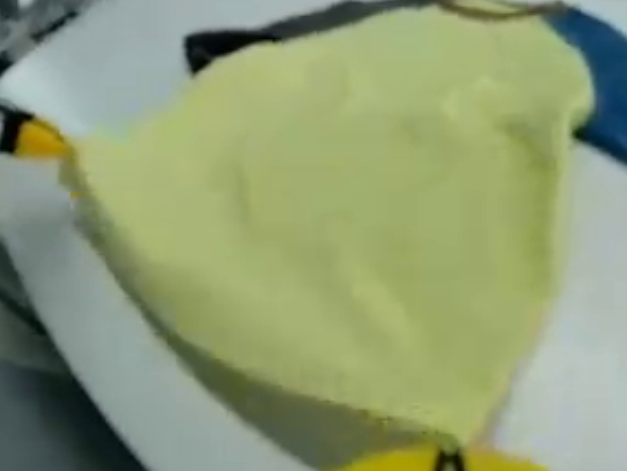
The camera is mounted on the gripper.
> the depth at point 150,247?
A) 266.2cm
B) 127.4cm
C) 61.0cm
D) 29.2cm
D)
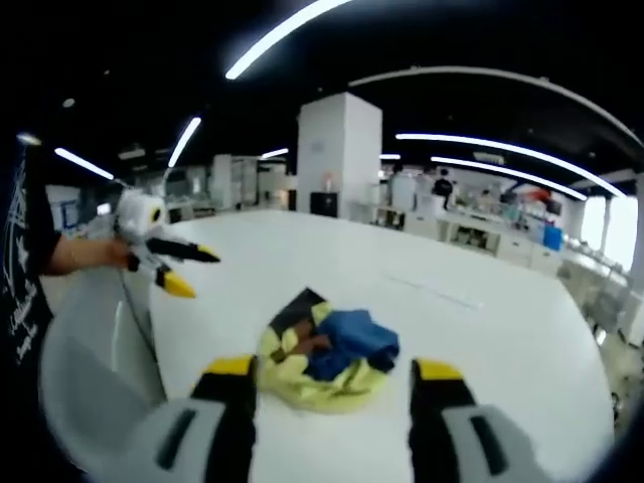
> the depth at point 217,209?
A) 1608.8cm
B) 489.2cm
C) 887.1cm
B)
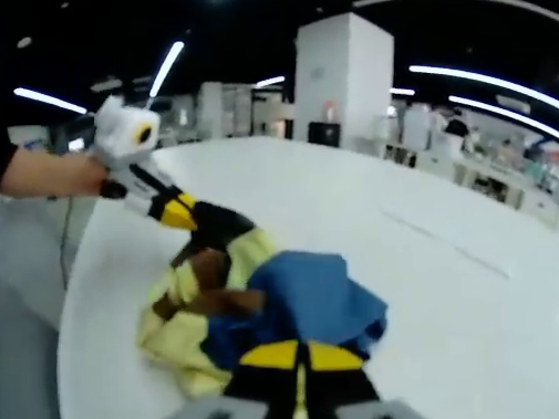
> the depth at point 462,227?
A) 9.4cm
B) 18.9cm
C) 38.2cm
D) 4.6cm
C)
